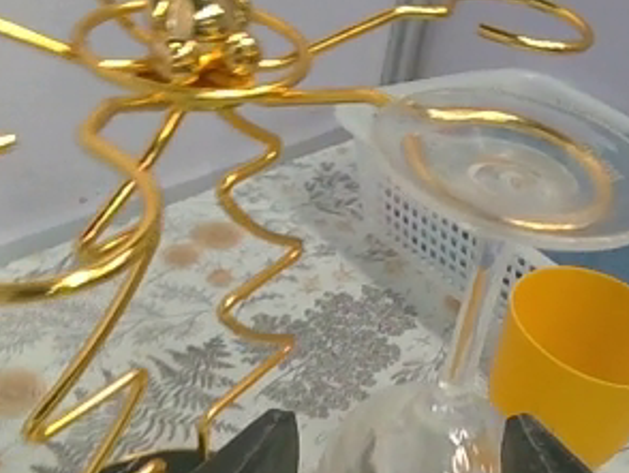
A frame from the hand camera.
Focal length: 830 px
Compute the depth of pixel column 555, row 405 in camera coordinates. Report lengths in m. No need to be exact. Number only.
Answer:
0.36
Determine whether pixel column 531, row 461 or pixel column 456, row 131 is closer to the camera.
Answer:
pixel column 531, row 461
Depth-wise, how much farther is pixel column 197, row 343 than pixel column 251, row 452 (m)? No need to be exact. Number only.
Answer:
0.45
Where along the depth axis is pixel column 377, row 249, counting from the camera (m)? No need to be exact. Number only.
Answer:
0.69
